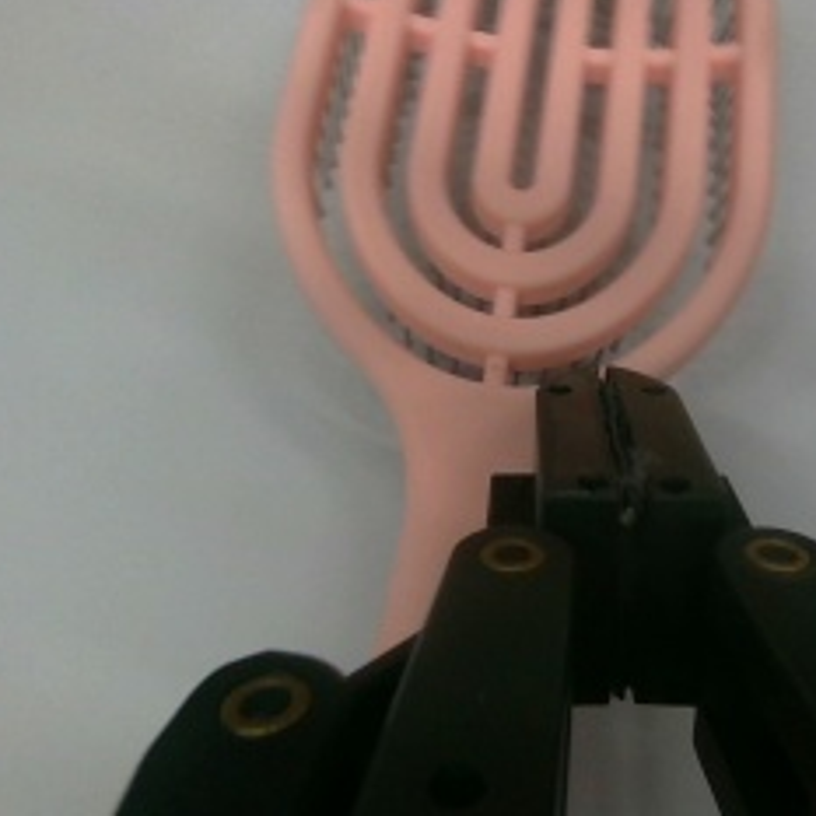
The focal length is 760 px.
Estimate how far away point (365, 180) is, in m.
0.090
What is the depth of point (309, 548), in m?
0.122
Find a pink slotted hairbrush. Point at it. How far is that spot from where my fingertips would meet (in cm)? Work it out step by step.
Where the fingertips would meet: pixel (584, 439), depth ≈ 11.2 cm
Pink slotted hairbrush: pixel (523, 148), depth ≈ 9.8 cm
Ahead = object depth - fingertip depth = 9.8 - 11.2 = -1.4 cm
Right of the fingertips ≈ -0.9 cm
Down from the fingertips ≈ -3.8 cm
Total distance = sqrt(ahead^2 + right^2 + down^2) = sqrt((-1.4)^2 + (-0.9)^2 + (-3.8)^2) = 4.1 cm
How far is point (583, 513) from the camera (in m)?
0.075
